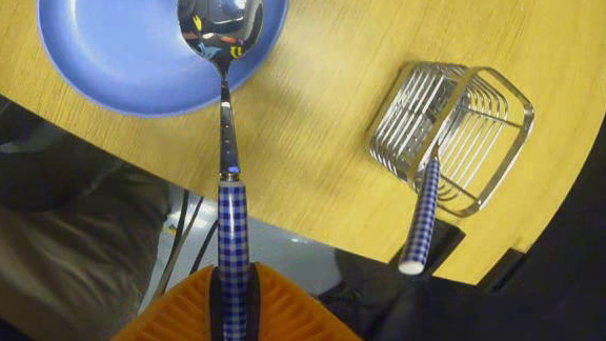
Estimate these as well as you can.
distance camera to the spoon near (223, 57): 16.4cm
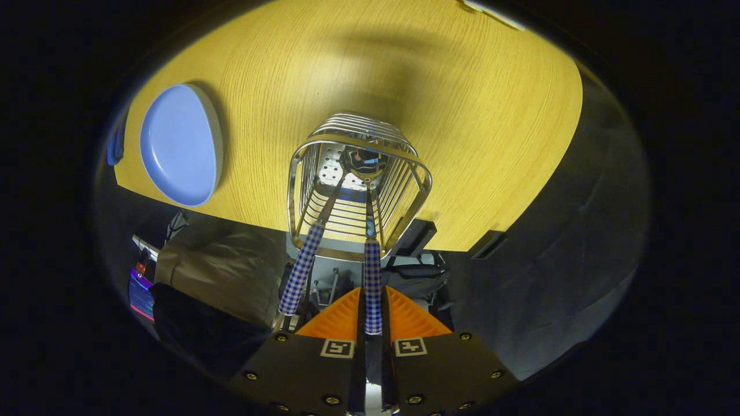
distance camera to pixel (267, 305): 34.3cm
